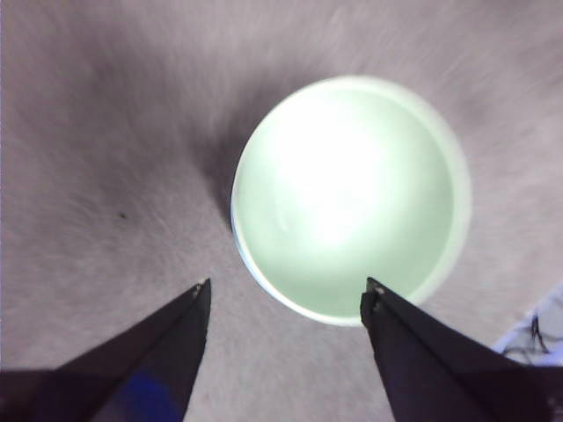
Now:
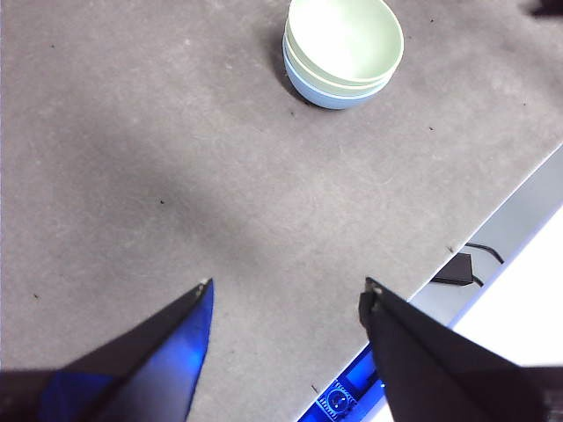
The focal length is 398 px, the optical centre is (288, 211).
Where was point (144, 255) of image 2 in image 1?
[90, 301]
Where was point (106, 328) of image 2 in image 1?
hidden
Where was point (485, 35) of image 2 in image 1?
out of view
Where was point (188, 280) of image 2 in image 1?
hidden
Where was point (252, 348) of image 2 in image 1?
out of view
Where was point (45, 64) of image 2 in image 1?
out of view
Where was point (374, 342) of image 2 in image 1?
on the gripper
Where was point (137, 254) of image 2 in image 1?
[79, 299]
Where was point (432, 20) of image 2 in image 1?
out of view
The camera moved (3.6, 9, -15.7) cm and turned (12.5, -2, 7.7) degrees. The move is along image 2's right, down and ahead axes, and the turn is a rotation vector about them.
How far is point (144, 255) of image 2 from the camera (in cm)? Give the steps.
In image 1: (90, 301)
Lens distortion: small
With the camera's turn undone = (90, 301) rotated by (-12.5, 2, -7.7) degrees = (112, 424)
Shift in y = 424 - 255 = 169 px
Pixels from centre = 424 - 211 = 213 px
Depth = (focal length * move down - pixels from centre * move ahead) / shift = (398 * 9 - 213 * (-15.7)) / 169 = (3582 - (-3344.1)) / 169 = 6926.1 / 169 = 41.0 cm
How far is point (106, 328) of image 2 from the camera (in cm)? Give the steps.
In image 1: hidden, so can't triangulate
Depth by eye ≈ 38.2 cm
